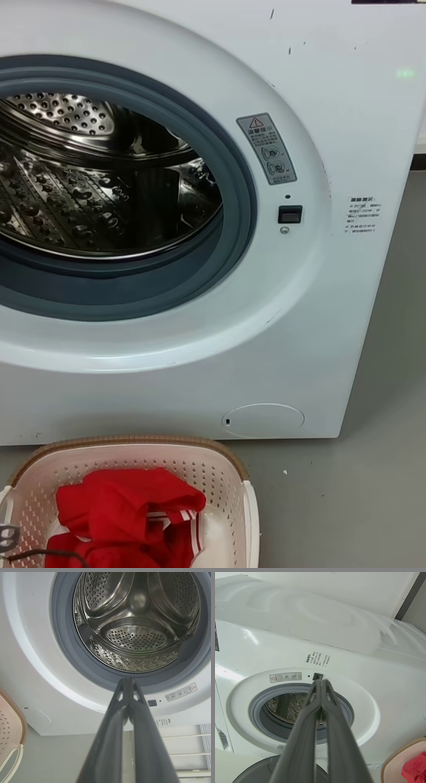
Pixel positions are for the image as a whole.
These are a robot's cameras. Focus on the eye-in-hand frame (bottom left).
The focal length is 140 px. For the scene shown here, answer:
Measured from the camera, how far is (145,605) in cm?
58.9

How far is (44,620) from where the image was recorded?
325mm

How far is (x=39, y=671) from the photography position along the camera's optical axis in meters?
0.392

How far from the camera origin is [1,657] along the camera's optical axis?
0.389m

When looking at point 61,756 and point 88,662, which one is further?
point 61,756

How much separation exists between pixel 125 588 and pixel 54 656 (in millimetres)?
418

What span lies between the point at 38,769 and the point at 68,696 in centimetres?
38.8

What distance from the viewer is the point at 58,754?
703 millimetres

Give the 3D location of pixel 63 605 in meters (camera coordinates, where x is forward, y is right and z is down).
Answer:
(0.298, -0.082, -0.143)

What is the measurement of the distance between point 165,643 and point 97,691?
45.1 cm

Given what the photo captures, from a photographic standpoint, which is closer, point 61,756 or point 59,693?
point 59,693

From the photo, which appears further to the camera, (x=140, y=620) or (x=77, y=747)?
(x=77, y=747)

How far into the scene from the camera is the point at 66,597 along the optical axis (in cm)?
28.8

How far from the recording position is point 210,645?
0.263 metres

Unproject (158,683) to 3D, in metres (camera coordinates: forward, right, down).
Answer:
(0.355, 0.136, 0.014)

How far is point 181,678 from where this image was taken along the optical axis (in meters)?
0.326

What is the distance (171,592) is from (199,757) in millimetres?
2265
